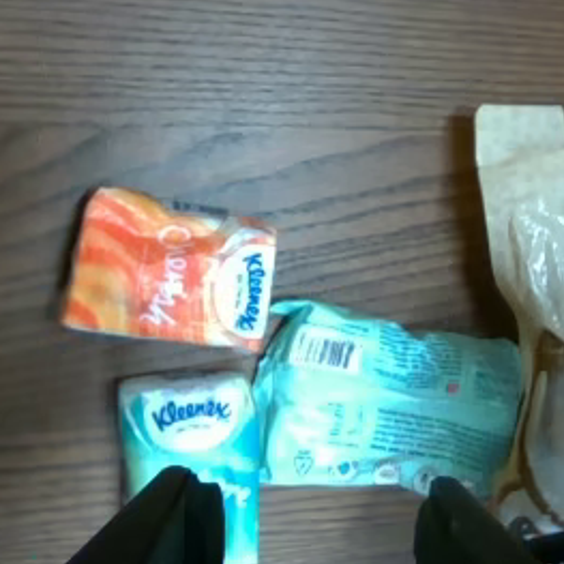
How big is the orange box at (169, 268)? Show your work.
Physical size ≈ 7.3 cm
Edge pixels: (75, 256), (271, 282)
Size in the image = √((271 - 75)² + (282 - 256)²) = 198 px
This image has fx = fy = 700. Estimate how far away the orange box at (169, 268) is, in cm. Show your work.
Depth = focal length × physical size / size in the image = 700 × 7.3 / 198 = 25.8 cm
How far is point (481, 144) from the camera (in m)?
0.307
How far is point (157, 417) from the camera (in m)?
0.261
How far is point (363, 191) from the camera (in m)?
0.311
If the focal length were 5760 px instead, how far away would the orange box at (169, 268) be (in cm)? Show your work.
Depth = focal length × physical size / size in the image = 5760 × 7.3 / 198 = 212.4 cm
